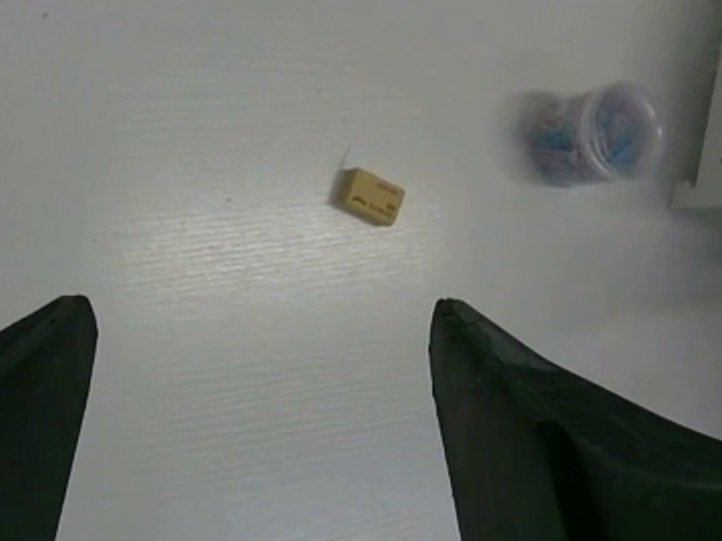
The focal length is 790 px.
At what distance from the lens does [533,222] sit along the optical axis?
1.640 feet

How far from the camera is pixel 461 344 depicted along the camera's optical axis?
0.418ft

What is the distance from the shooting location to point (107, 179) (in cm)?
37.3

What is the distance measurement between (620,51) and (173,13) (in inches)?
12.06

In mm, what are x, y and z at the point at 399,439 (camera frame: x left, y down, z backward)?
(-21, 95, -455)

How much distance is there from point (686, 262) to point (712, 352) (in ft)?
0.225

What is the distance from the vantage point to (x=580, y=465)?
0.259 ft

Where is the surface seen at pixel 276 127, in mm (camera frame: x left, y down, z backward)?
(46, -76, -415)

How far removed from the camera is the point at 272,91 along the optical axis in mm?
414

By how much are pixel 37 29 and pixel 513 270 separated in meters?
0.304

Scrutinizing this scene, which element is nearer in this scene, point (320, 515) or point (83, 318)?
point (83, 318)

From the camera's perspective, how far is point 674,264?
56.0 centimetres

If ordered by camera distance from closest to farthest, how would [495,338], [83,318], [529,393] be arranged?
[529,393], [495,338], [83,318]

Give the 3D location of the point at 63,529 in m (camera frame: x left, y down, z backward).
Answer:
(0.141, 0.123, -0.367)

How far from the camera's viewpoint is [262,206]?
41.2cm

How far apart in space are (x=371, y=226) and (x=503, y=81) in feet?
0.428

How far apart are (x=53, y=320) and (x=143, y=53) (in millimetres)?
285

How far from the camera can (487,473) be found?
0.372 feet

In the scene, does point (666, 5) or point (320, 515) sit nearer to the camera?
point (320, 515)

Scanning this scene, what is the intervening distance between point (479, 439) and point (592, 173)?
383 millimetres

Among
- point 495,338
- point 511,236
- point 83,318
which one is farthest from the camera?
point 511,236

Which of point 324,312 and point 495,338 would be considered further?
point 324,312

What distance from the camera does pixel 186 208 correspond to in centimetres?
39.2
